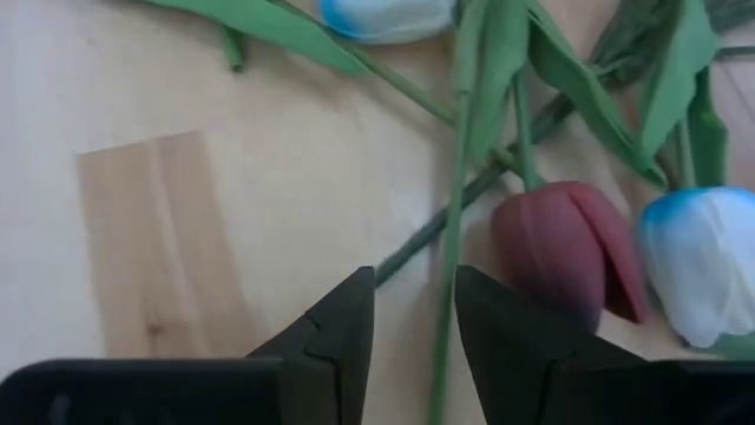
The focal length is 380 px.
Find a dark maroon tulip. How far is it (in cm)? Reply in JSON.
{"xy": [562, 231], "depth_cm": 10.3}
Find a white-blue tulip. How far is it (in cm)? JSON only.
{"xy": [698, 222], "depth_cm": 11.4}
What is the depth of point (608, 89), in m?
0.151
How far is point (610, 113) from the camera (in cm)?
12.9
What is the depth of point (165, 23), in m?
0.135
